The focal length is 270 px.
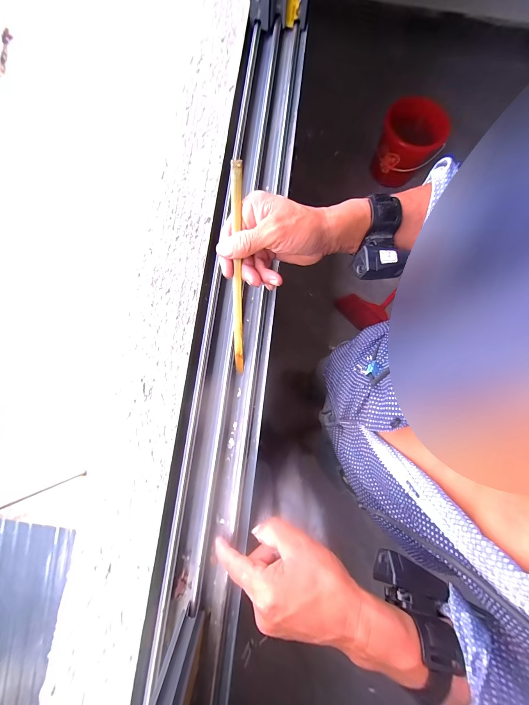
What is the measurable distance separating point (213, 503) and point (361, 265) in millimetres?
334

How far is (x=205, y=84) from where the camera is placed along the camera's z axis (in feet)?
1.525

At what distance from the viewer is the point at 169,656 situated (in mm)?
270

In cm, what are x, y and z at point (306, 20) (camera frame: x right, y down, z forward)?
(7.0, -56.3, 45.7)

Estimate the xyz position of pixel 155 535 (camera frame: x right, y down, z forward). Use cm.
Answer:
(-13.4, 22.5, 33.3)

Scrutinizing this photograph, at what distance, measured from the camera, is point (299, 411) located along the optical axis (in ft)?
5.434

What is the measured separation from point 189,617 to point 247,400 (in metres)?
0.234

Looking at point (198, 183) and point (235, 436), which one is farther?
point (198, 183)

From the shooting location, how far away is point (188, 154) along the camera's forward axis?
0.436 meters

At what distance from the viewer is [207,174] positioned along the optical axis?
0.426m

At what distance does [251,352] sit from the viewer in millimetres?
361

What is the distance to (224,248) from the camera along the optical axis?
289 millimetres

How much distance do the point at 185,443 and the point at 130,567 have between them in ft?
0.509

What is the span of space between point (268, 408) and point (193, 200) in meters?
1.338

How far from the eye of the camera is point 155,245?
1.317ft

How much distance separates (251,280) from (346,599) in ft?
1.032

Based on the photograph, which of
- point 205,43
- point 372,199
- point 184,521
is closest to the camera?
point 372,199

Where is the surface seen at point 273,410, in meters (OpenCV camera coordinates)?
(0.055, 0.349, 1.625)

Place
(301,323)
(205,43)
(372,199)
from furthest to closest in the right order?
(301,323) → (205,43) → (372,199)

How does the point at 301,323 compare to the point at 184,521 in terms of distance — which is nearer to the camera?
the point at 184,521

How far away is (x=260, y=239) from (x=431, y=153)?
1771 millimetres

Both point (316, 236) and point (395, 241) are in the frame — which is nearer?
point (316, 236)

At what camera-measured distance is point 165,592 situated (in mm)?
294
